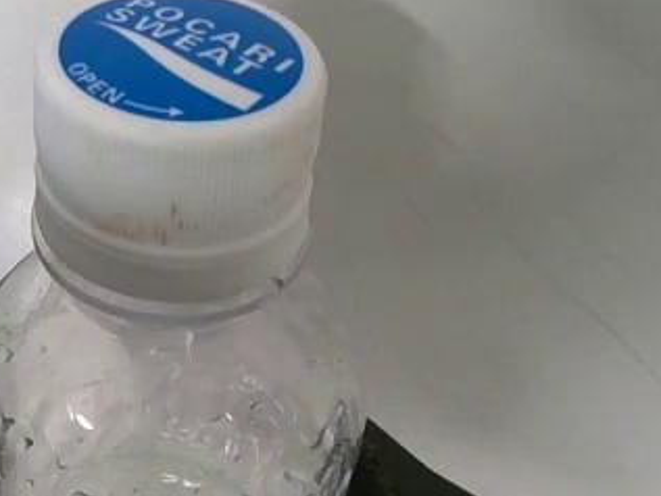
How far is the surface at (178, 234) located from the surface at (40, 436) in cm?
3.4 centimetres

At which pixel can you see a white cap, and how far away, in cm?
(180, 84), 8.4 centimetres

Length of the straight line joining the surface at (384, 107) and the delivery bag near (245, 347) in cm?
No delivery bag in view

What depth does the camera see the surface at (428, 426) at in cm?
18.1 centimetres

